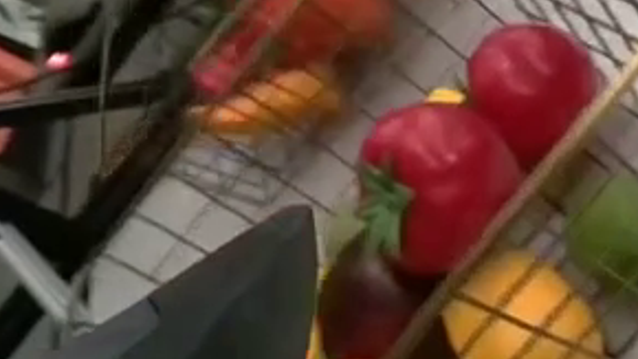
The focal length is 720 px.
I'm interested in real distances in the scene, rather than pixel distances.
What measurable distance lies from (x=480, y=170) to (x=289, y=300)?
0.179 m

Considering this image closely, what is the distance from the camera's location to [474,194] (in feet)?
0.858

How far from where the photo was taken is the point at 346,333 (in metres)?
0.312

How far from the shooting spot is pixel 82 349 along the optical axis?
7.0cm

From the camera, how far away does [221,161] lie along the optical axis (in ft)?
2.100

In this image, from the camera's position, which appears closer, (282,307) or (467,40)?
(282,307)

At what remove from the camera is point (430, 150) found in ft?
0.865

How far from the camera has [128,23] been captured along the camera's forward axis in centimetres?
95.6

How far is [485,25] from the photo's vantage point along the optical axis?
437 mm

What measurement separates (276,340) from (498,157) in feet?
0.627

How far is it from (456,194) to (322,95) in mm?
250

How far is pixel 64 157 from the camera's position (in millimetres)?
787

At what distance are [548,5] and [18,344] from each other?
0.657 meters

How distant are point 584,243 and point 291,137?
0.296m

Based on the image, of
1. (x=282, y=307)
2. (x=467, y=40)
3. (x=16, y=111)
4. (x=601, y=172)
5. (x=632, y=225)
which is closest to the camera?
(x=282, y=307)

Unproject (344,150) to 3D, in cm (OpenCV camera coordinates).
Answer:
(1.9, -2.0, 49.4)

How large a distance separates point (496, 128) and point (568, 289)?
6.6 cm

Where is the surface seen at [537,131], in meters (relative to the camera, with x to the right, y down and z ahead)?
(0.090, -0.020, 0.285)

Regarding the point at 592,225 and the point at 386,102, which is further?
the point at 386,102

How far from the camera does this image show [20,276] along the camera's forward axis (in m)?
0.706

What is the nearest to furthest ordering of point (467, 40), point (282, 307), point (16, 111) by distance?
1. point (282, 307)
2. point (467, 40)
3. point (16, 111)

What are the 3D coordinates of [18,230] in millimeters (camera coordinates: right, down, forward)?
(-279, 46, 731)
